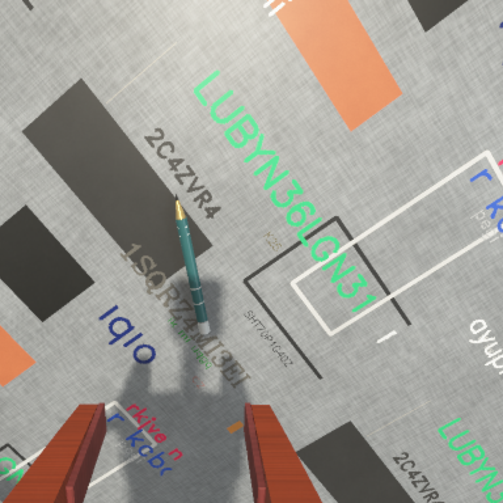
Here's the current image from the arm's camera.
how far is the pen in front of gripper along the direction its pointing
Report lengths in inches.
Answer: 6.0
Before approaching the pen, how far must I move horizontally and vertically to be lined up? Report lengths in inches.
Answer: 0.1 to the right, 0.3 up
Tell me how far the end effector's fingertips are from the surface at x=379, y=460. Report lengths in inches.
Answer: 11.2
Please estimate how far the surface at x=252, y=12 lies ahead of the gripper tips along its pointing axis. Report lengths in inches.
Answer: 6.1
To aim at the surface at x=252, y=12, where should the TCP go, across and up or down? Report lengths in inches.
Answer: 1.6 to the right, 6.9 up
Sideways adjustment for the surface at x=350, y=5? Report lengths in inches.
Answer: 4.0 to the right
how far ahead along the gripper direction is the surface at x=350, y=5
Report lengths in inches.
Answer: 6.1
